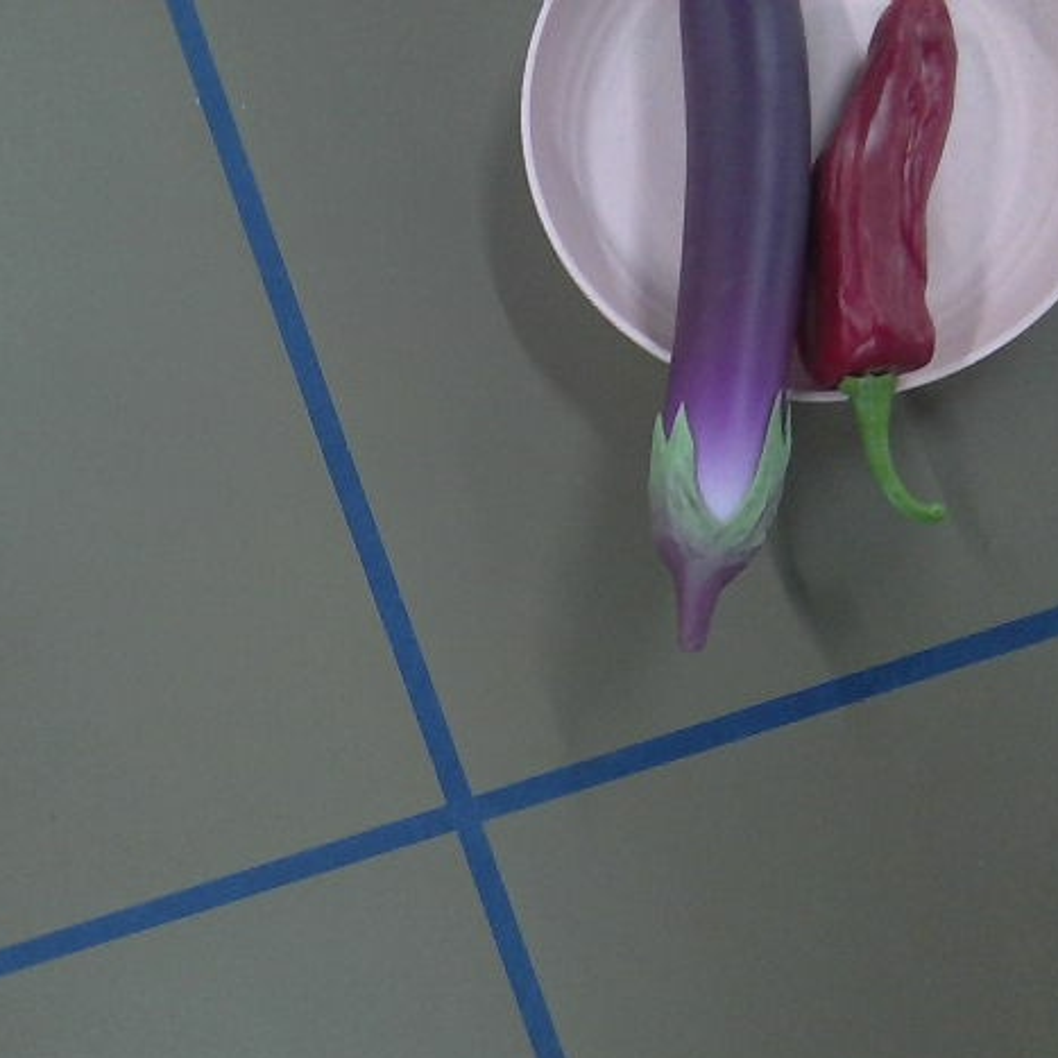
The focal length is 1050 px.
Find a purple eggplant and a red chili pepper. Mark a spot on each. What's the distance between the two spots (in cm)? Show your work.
Purple eggplant: pixel (719, 440), depth ≈ 30.7 cm
Red chili pepper: pixel (871, 322), depth ≈ 32.4 cm
Offset across the image ≈ 6.4 cm
Depth offset = 32.4 - 30.7 = 1.7 cm
Straight-line distance = √(offset across the image² + depth offset²) = √(6.4² + 1.7²) = 6.6 cm
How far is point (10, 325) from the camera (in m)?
0.41
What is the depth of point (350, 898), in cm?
39.5
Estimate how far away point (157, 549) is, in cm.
40.3
